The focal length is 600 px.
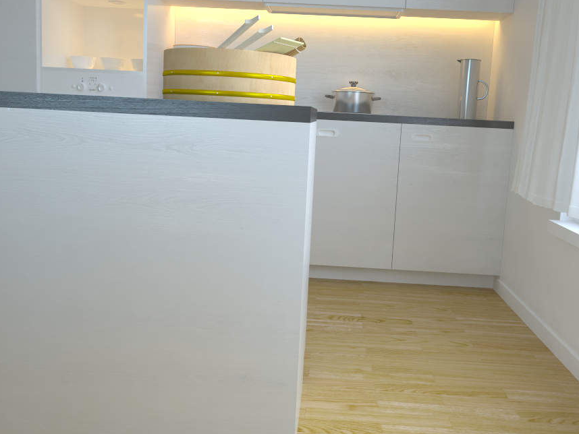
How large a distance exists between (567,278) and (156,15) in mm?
2538

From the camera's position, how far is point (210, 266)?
152 centimetres

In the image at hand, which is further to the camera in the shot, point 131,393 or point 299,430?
point 299,430

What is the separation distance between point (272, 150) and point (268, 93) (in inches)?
7.8

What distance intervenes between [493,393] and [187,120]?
1.43 meters

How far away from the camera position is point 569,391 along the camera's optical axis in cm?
212

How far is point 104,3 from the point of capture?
11.8 ft

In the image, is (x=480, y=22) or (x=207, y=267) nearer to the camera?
(x=207, y=267)

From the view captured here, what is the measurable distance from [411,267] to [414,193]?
42cm

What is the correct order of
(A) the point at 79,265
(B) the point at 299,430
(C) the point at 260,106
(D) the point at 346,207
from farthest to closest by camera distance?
(D) the point at 346,207
(B) the point at 299,430
(A) the point at 79,265
(C) the point at 260,106

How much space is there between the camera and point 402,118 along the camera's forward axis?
3.18m

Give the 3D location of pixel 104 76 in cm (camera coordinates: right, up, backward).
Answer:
(-101, 77, -328)

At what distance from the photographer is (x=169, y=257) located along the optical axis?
1528mm

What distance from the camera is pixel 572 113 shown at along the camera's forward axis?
6.99ft

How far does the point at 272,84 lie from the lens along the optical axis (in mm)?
1578

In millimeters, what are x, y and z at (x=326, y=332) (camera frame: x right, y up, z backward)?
(160, -500, -2602)

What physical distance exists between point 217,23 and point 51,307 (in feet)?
8.60

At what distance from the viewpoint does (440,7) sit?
10.7 feet

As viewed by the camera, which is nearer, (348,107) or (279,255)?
(279,255)

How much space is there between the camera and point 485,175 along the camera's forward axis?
3203mm

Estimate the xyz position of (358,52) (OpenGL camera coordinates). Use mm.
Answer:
(435, 1039, -3710)

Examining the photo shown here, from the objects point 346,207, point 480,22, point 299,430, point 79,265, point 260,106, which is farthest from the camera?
point 480,22

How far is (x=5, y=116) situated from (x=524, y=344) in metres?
2.16
